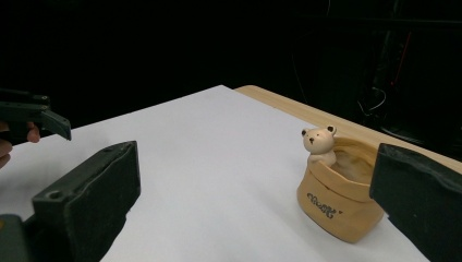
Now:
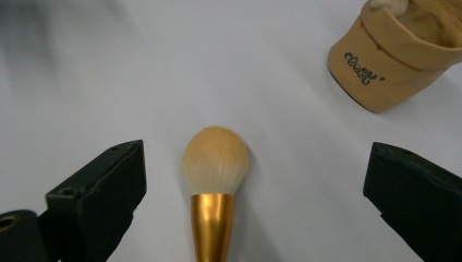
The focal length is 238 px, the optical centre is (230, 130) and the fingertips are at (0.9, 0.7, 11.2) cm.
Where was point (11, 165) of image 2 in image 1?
out of view
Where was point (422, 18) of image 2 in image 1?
[355, 160]
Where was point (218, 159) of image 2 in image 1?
out of view
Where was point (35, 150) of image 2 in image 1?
out of view
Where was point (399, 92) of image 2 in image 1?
[359, 222]
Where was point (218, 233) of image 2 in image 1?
out of view
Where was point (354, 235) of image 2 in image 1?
out of view
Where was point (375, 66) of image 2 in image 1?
[330, 202]
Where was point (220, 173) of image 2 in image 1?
out of view
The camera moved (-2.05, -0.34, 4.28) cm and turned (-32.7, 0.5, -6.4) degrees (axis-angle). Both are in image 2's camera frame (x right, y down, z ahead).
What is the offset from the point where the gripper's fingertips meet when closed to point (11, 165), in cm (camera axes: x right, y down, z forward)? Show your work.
In image 1: out of view, so can't triangulate
Estimated depth ≈ 18.9 cm
Right of the camera ≈ -17.6 cm
Down from the camera ≈ 2.8 cm
From the fingertips = (right, down, depth) - fingertips = (-17.6, 2.8, 18.9) - (0.9, 0.7, 11.2) = (-18.5, 2.1, 7.7) cm
Would the fingertips close on that exact spot? no
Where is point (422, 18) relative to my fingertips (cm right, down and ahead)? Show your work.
In image 1: (355, 160)
Lens distortion: small
Without the rotation = (355, 160) rotated by (32.7, -0.5, 6.4) degrees = (366, 33)
Disparity in x = 366 - 422 = -56 px
Pixels from centre = 366 - 230 = 136 px
Depth = (focal length × move right - pixels from centre × move ahead) / disparity = (238 × (-2.05) - 136 × 4.28) / (-56) = (-487.9 - 582.08) / (-56) = -1069.98 / (-56) = 19.1 cm
Right of the camera = (x - centre x) × depth / focal length = (422 - 230) × 19.1 / 238 = 15.4 cm
Down from the camera = (y - centre y) × depth / focal length = (18 - 130) × 19.1 / 238 = -9.0 cm
From the fingertips = (right, down, depth) - fingertips = (15.4, -9.0, 19.1) - (0.9, 0.7, 11.2) = (14.5, -9.7, 7.9) cm
Would the fingertips close on that exact spot? no
